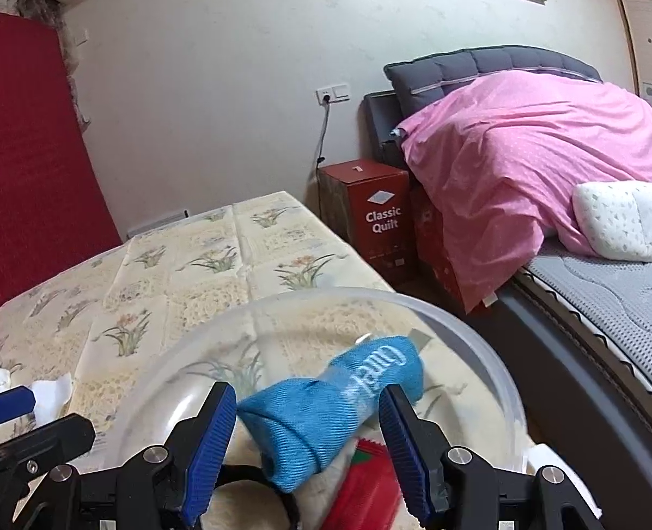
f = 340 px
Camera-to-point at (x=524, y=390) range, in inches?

Roughly 31 inches from the viewpoint.

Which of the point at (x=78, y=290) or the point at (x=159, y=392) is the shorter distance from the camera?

The point at (x=159, y=392).

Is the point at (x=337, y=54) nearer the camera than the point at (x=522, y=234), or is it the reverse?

That would be the point at (x=522, y=234).

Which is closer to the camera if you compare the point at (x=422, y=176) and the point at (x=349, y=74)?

The point at (x=422, y=176), I think.

